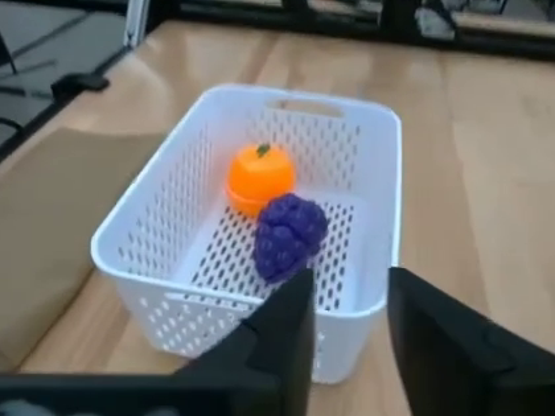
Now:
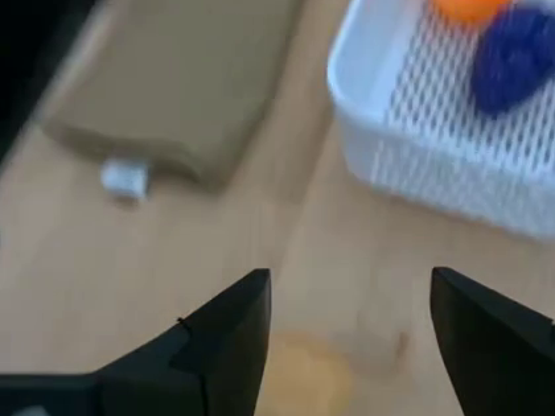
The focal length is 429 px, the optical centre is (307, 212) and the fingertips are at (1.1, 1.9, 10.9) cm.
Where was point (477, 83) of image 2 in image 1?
[256, 255]
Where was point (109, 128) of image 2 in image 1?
out of view
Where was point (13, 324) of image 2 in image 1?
out of view
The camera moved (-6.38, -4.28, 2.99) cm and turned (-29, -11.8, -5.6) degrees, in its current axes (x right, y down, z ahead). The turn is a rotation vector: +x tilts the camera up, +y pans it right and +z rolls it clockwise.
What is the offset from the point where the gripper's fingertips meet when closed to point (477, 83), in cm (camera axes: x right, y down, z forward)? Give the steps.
In image 1: (256, 255)
Lens distortion: small
Without the rotation = (256, 255) rotated by (29, 11.8, 5.6) degrees = (353, 26)
Parallax in x = 353 - 477 = -124 px
Pixels from centre = 353 - 307 = 46 px
Depth = (focal length × move right - pixels from centre × move ahead) / parallax = (429 × (-6.38) - 46 × 2.99) / (-124) = (-2737.02 - 137.54) / (-124) = -2874.56 / (-124) = 23.2 cm
Right of the camera = (x - centre x) × depth / focal length = (477 - 307) × 23.2 / 429 = 9.2 cm
Down from the camera = (y - centre y) × depth / focal length = (83 - 212) × 23.2 / 429 = -7.0 cm
Offset = (right, down, depth) - fingertips = (9.2, -7.0, 23.2) - (1.1, 1.9, 10.9) = (8.1, -8.9, 12.3) cm
Between the fingers? no
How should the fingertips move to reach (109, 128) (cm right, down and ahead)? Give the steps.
In image 1: out of view, so can't triangulate
Depth by eye ≈ 24.9 cm
Right of the camera = (x - centre x) × depth / focal length = (109 - 307) × 24.9 / 429 = -11.5 cm
Down from the camera = (y - centre y) × depth / focal length = (128 - 212) × 24.9 / 429 = -4.9 cm
Offset = (right, down, depth) - fingertips = (-11.5, -4.9, 24.9) - (1.1, 1.9, 10.9) = (-12.6, -6.8, 14.0) cm
Between the fingers? no
